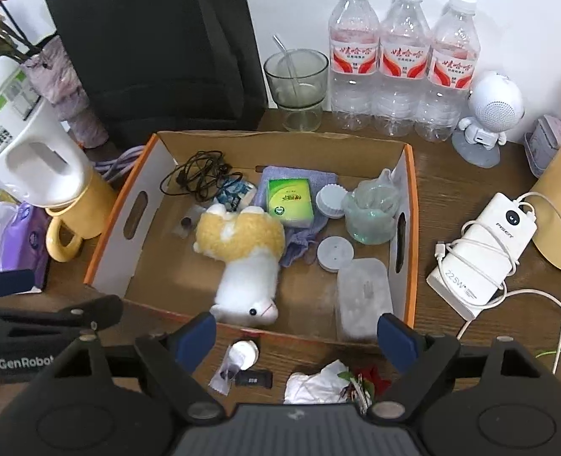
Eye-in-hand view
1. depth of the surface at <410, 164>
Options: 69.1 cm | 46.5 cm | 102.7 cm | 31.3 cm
31.3 cm
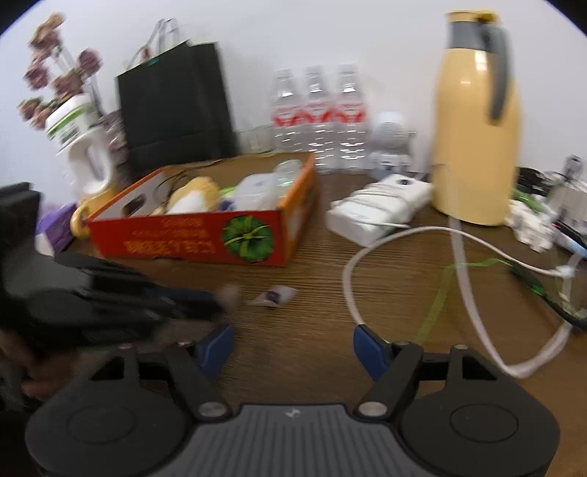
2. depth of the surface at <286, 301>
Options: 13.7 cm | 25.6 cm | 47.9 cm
25.6 cm
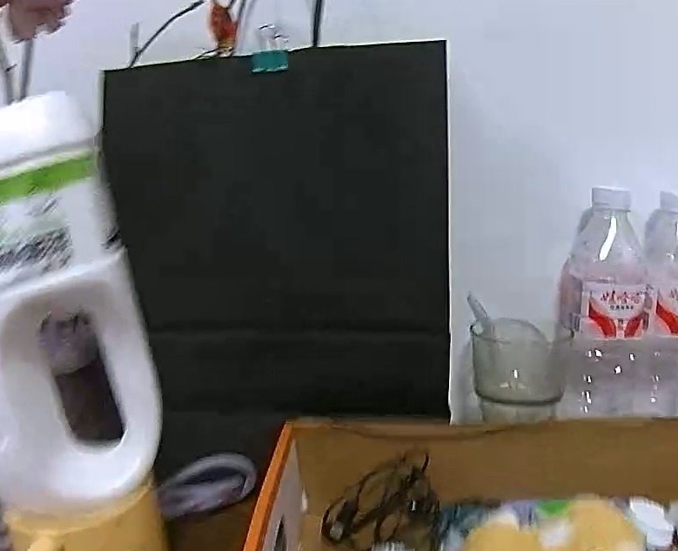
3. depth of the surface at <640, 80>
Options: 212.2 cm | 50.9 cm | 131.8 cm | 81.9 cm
50.9 cm
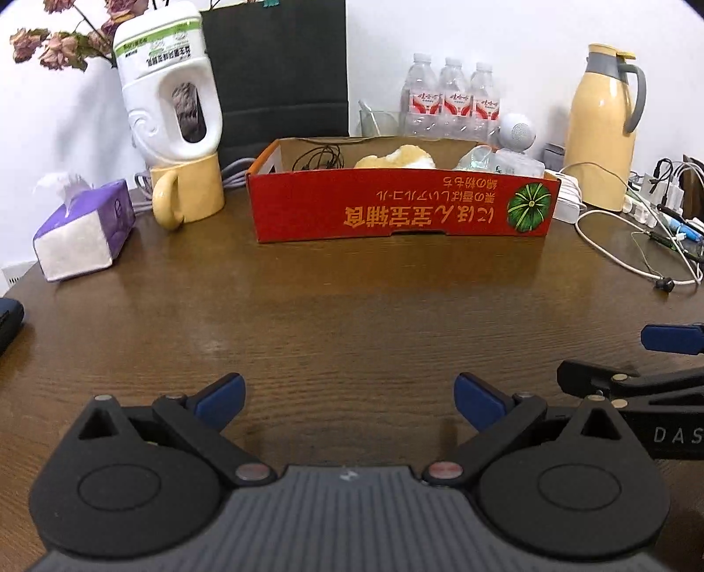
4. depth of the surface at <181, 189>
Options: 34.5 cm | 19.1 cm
34.5 cm
